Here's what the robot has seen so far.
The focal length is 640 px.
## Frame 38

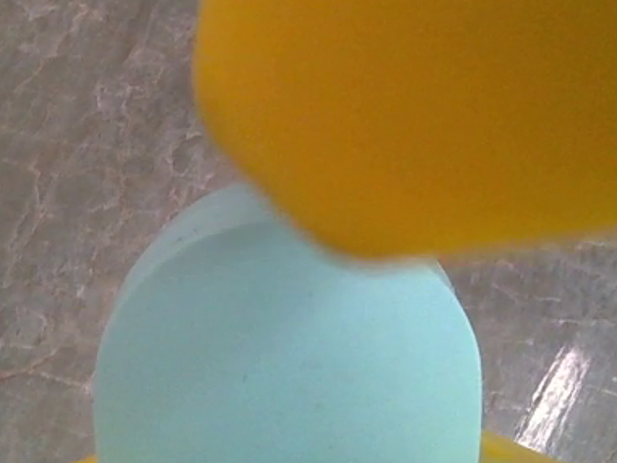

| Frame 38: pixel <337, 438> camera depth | 6.6 cm |
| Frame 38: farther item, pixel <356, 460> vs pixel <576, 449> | pixel <576, 449> |
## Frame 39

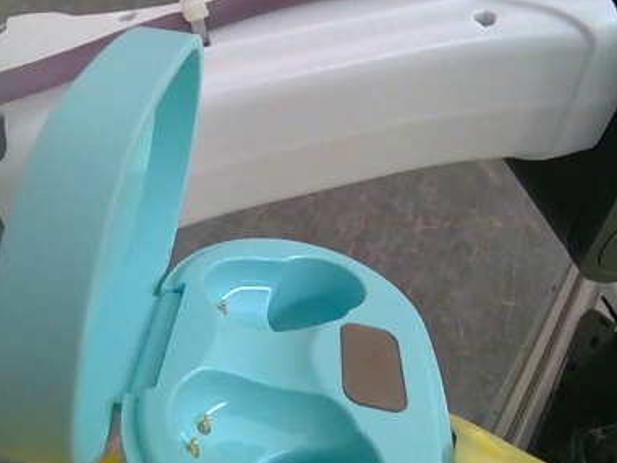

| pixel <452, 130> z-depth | 18.6 cm |
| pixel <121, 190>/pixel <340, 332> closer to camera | pixel <121, 190> |
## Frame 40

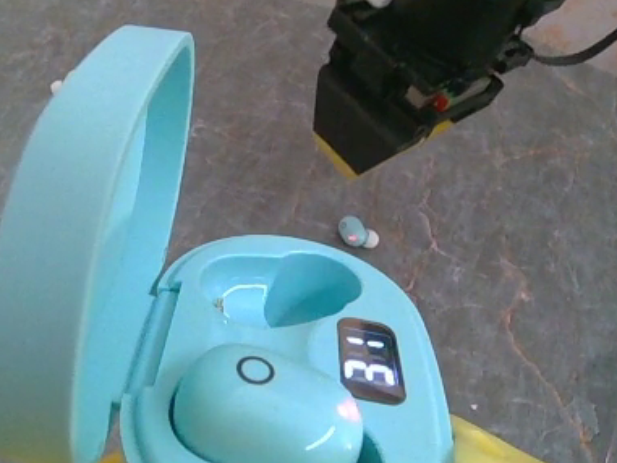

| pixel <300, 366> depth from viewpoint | 7.1 cm |
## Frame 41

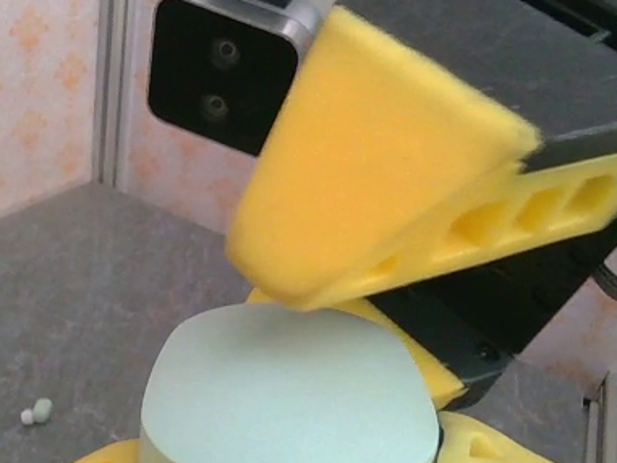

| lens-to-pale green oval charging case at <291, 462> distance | 6.9 cm |
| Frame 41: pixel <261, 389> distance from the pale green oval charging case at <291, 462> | 1.2 cm |
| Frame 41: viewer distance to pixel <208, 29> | 16.5 cm |
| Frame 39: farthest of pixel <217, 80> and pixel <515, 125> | pixel <515, 125> |
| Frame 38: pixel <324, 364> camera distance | 6.5 cm |
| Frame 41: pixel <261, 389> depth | 7.9 cm |
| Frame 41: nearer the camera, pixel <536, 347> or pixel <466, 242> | pixel <466, 242> |
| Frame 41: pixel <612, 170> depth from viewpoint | 9.3 cm |
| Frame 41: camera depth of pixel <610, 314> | 73.4 cm |
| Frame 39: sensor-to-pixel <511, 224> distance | 67.2 cm |
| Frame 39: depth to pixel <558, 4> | 17.2 cm |
